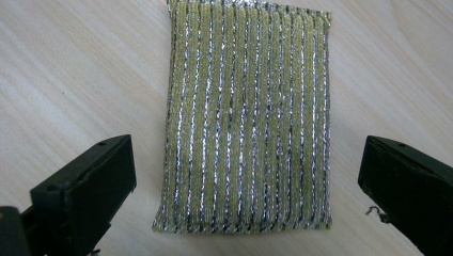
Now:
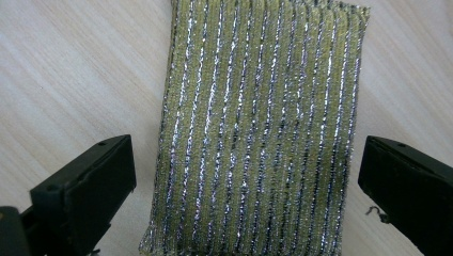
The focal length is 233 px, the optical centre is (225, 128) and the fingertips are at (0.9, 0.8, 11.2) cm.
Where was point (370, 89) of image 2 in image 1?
[339, 76]
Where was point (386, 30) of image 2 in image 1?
[347, 29]
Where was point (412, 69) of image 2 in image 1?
[373, 59]
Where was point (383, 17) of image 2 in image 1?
[343, 19]
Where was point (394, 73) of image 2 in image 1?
[359, 62]
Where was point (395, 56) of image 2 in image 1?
[358, 49]
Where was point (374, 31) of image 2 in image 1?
[337, 30]
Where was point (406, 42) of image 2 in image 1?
[365, 38]
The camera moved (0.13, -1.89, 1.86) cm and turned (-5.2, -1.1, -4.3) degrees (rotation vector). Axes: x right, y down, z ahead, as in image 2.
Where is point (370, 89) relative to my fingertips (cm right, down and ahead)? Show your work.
In image 1: (339, 76)
Lens distortion: small
Without the rotation = (339, 76) rotated by (5.2, 1.1, 4.3) degrees = (352, 62)
Disparity in y = 62 − 89 = -27 px
Pixels from centre = 62 − 128 = -66 px
Depth = (focal length × move down − pixels from centre × move ahead) ÷ disparity = (233 × (-1.89) − (-66) × 1.86) ÷ (-27) = (-440.37 − (-122.76)) ÷ (-27) = -317.61 ÷ (-27) = 11.8 cm
Right of the camera = (x − centre x) × depth ÷ focal length = (370 − 225) × 11.8 ÷ 233 = 7.3 cm
Down from the camera = (y − centre y) × depth ÷ focal length = (89 − 128) × 11.8 ÷ 233 = -2.0 cm
From the fingertips = (right, down, depth) − fingertips = (7.3, -2.0, 11.8) − (0.9, 0.8, 11.2) = (6.4, -2.8, 0.6) cm
Between the fingers? no
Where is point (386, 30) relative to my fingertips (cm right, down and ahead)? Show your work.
In image 1: (347, 29)
Lens distortion: small
Without the rotation = (347, 29) rotated by (5.2, 1.1, 4.3) degrees = (366, 12)
Disparity in x = 366 − 386 = -20 px
Pixels from centre = 366 − 225 = 141 px
Depth = (focal length × move right − pixels from centre × move ahead) ÷ disparity = (233 × 0.13 − 141 × 1.86) ÷ (-20) = (30.29 − 262.26) ÷ (-20) = -231.97 ÷ (-20) = 11.6 cm
Right of the camera = (x − centre x) × depth ÷ focal length = (386 − 225) × 11.6 ÷ 233 = 8.0 cm
Down from the camera = (y − centre y) × depth ÷ focal length = (30 − 128) × 11.6 ÷ 233 = -4.9 cm
From the fingertips = (right, down, depth) − fingertips = (8.0, -4.9, 11.6) − (0.9, 0.8, 11.2) = (7.1, -5.7, 0.4) cm
Between the fingers? no
